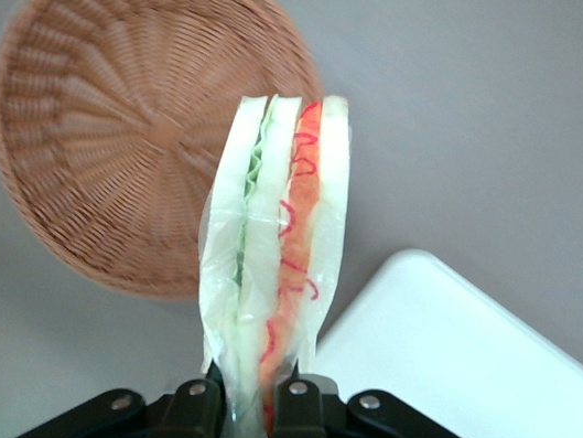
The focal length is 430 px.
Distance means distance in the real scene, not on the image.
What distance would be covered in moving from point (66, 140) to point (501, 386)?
1.643ft

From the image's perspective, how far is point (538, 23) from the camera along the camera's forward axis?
1.205ft

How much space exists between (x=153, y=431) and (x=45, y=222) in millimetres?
359

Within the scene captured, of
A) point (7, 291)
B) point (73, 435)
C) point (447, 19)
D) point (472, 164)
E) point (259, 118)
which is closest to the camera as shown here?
point (73, 435)

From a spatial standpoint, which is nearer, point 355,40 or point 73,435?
point 73,435

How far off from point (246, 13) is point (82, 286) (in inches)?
12.62

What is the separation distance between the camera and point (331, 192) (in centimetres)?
14.5

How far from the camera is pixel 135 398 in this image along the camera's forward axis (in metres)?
0.112

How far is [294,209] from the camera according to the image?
0.460ft

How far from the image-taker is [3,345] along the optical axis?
1.559 ft

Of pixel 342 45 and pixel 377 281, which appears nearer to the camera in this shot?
pixel 342 45

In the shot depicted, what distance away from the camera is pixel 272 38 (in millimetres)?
341

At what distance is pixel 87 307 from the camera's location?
457 millimetres

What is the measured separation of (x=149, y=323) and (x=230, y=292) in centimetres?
36.3

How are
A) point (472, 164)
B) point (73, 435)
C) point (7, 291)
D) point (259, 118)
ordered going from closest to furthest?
point (73, 435), point (259, 118), point (472, 164), point (7, 291)

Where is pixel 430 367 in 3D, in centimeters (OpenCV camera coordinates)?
(14.4, 15.4, 44.2)

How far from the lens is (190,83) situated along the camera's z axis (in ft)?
1.264

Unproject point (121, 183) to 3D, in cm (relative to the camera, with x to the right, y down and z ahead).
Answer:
(-16.3, -3.4, 41.1)

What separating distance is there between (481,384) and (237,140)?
0.411m

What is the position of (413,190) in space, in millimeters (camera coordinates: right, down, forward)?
(116, -27, 406)

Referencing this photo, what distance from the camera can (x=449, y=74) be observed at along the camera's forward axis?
15.02 inches

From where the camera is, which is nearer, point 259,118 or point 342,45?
point 259,118

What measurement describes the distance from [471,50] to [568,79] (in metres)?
0.090
